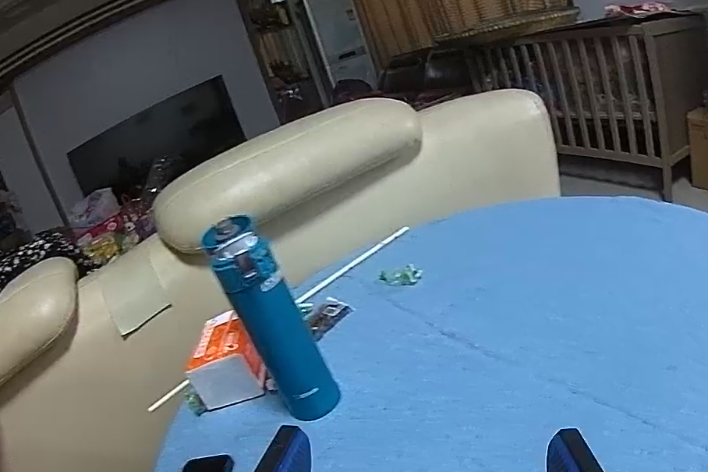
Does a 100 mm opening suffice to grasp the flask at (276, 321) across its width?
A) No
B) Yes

B

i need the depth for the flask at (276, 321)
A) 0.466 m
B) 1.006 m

A

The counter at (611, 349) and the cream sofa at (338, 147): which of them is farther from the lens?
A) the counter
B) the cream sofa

B

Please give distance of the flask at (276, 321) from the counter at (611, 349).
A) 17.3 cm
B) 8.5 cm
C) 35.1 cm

C

